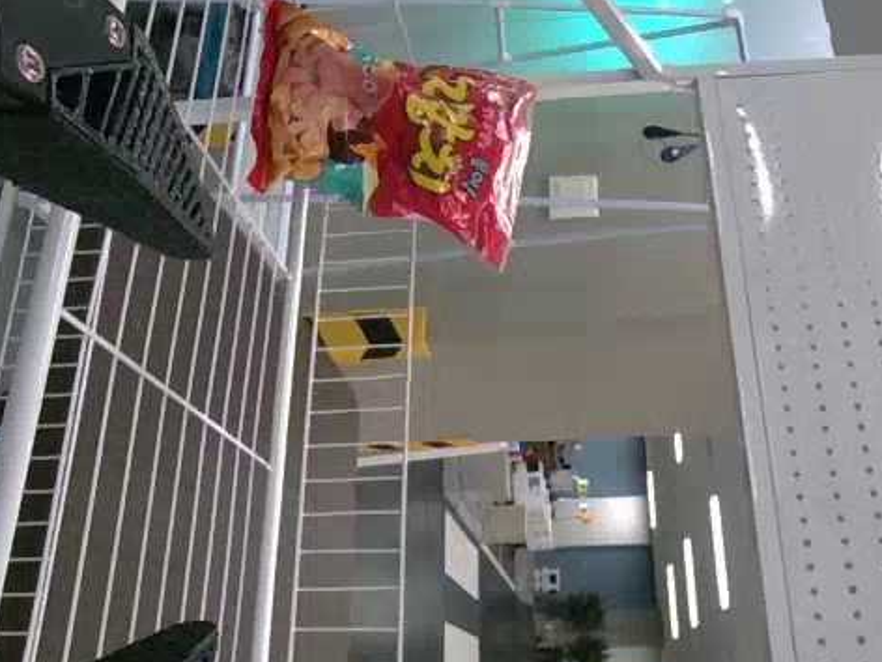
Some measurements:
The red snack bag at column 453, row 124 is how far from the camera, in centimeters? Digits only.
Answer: 54.2
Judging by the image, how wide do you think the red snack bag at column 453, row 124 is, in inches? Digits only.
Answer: 4.4
